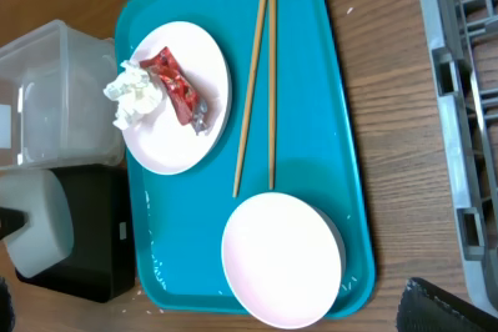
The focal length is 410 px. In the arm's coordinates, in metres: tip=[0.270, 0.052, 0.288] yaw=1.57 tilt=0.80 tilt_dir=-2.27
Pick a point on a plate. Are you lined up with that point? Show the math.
Plate: pixel (166, 146)
Where the gripper would land, going straight down: (431, 209)
Gap right in the picture ≈ -0.296 m
Gap up in the picture ≈ 0.062 m
Picture right, in the arm's axes = (cos(yaw), sin(yaw)) = (cos(1.57), sin(1.57)) = (0.001, 1.000)
Picture up, in the arm's axes = (-sin(yaw), cos(yaw)) = (-1.000, 0.001)
Move = gap right · picture right + gap up · picture up = -0.296 · (0.001, 1.000) + 0.062 · (-1.000, 0.001) = (-0.062, -0.296) m
New position = tip + move = (0.270, 0.052) + (-0.062, -0.296) = (0.208, -0.244) m
Length of the move = √((-0.062)² + (-0.296)²) = 0.302 m
Lined up (within 0.02 m)? 0.302 ≥ 0.02, so no
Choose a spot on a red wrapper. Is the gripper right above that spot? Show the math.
Red wrapper: pixel (161, 65)
Where the gripper would land, going straight down: (431, 209)
Gap right in the picture ≈ -0.294 m
Gap up in the picture ≈ 0.164 m
Picture right, in the arm's axes = (cos(yaw), sin(yaw)) = (cos(1.57), sin(1.57)) = (0.001, 1.000)
Picture up, in the arm's axes = (-sin(yaw), cos(yaw)) = (-1.000, 0.001)
Move = gap right · picture right + gap up · picture up = -0.294 · (0.001, 1.000) + 0.164 · (-1.000, 0.001) = (-0.164, -0.294) m
New position = tip + move = (0.270, 0.052) + (-0.164, -0.294) = (0.106, -0.242) m
Length of the move = √((-0.164)² + (-0.294)²) = 0.337 m
Lined up (within 0.02 m)? 0.337 ≥ 0.02, so no
